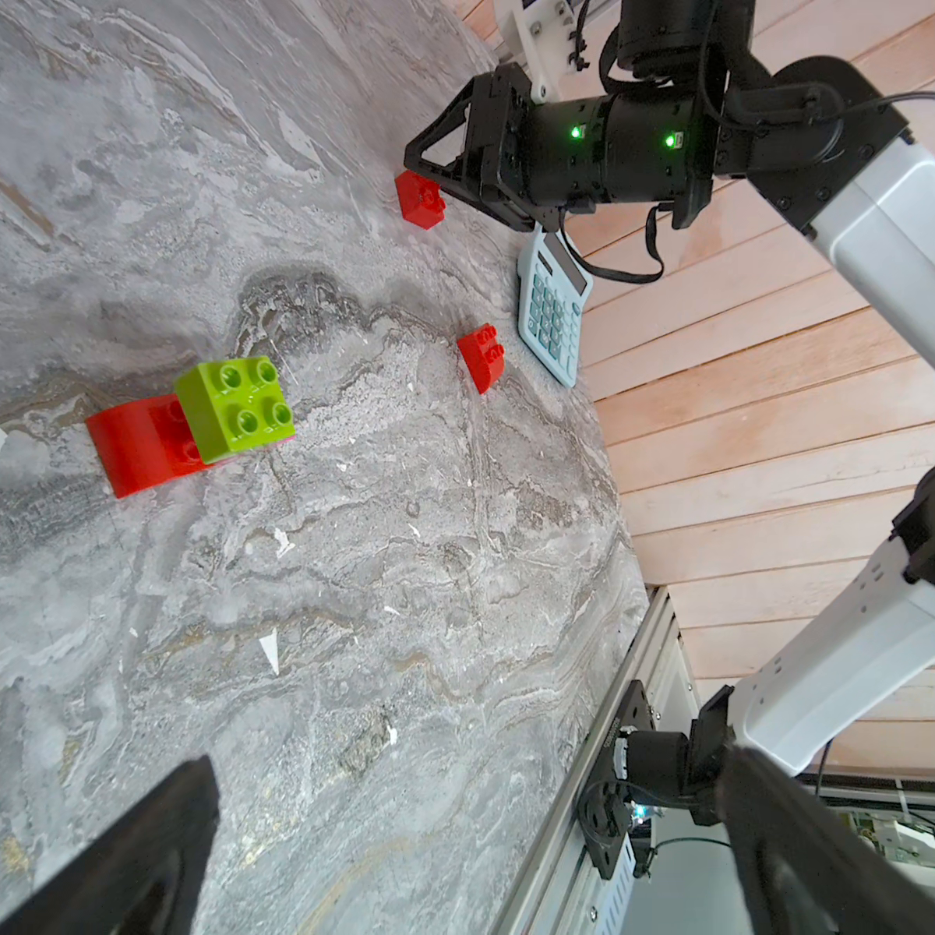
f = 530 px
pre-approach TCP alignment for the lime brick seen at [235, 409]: 3.4 in to the left, 0.9 in up.
